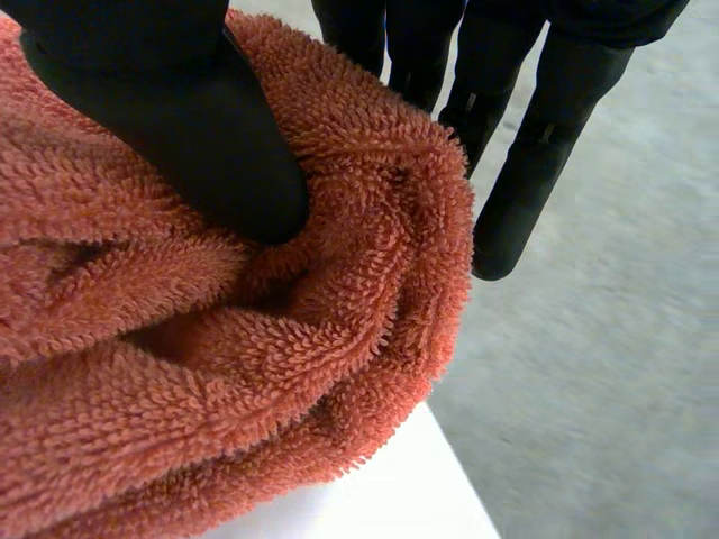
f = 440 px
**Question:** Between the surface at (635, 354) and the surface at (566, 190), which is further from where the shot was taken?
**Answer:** surface at (635, 354)

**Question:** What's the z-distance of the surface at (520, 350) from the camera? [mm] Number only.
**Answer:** 586

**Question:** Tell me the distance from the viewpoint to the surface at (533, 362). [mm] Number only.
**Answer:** 595

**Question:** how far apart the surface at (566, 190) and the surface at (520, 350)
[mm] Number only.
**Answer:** 215

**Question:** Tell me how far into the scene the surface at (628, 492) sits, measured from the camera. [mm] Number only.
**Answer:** 706

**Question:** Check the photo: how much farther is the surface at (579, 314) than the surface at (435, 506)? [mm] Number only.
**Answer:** 387

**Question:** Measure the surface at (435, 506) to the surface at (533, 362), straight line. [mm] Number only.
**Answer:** 448

